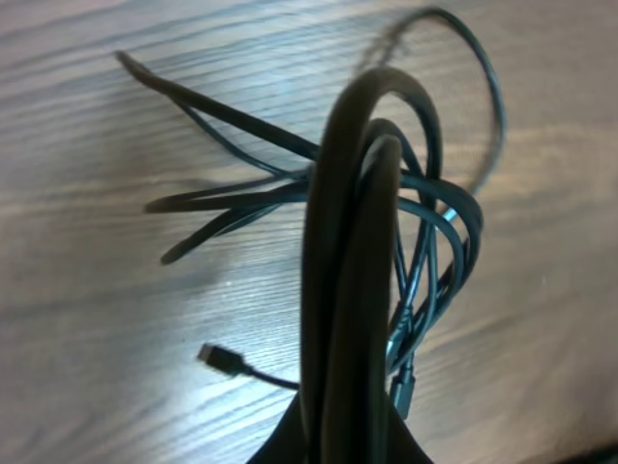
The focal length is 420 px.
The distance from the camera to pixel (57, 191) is 27.7 cm.
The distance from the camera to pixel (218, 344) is 32.3 cm.
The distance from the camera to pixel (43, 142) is 26.9 cm.
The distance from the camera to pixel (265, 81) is 28.5 cm.
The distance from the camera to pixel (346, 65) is 29.3 cm.
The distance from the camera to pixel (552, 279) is 37.7 cm.
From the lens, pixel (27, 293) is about 28.7 cm away.
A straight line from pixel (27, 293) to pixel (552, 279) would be 42.3 cm long.
